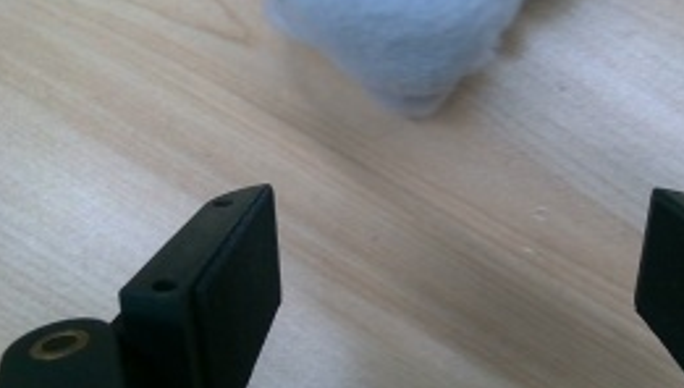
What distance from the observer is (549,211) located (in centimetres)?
13.3

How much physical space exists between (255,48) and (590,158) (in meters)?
0.089

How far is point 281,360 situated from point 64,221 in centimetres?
6.6

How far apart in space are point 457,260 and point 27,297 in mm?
108

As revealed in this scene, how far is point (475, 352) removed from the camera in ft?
0.436

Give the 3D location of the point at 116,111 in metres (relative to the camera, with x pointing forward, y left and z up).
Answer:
(0.155, 0.057, 0.021)

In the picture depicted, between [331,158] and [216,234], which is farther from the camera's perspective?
[331,158]

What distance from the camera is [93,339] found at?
0.225ft

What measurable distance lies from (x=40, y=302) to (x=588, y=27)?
0.154 m

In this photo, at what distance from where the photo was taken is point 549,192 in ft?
0.438

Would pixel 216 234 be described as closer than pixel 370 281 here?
Yes

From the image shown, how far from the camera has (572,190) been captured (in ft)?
0.435

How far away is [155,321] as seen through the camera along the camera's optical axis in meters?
0.069

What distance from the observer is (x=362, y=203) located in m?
0.141

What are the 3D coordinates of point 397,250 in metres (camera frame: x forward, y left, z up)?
(0.139, -0.014, -0.014)

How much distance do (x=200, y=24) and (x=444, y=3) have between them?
0.078 m

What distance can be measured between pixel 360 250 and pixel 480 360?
0.129ft

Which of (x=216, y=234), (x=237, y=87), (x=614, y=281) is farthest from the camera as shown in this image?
(x=237, y=87)

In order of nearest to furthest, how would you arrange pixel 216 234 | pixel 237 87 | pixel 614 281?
pixel 216 234, pixel 614 281, pixel 237 87

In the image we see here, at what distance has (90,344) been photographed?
6.8 centimetres

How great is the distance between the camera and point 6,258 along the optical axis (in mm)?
155

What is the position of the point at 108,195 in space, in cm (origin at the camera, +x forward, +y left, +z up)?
(15.3, 5.8, 0.0)

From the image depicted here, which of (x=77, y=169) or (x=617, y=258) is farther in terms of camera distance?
(x=77, y=169)
